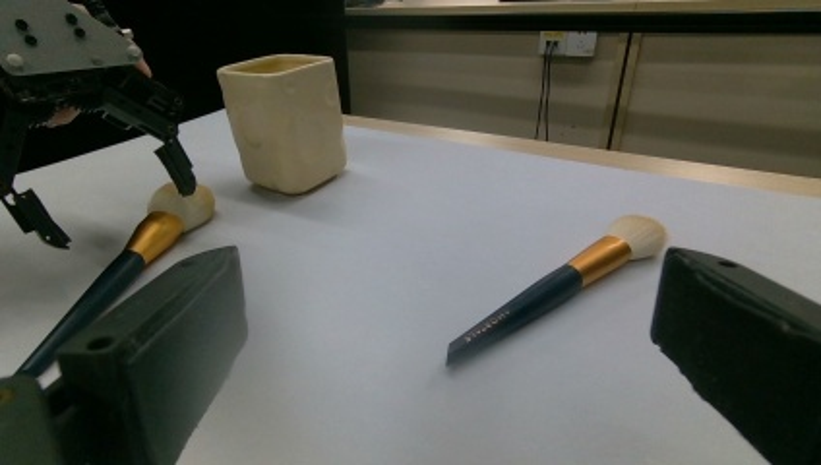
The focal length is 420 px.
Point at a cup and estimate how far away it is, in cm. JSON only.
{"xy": [285, 121], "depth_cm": 34.4}
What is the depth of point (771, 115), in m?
1.165
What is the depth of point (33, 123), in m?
0.256
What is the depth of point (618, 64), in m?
1.289
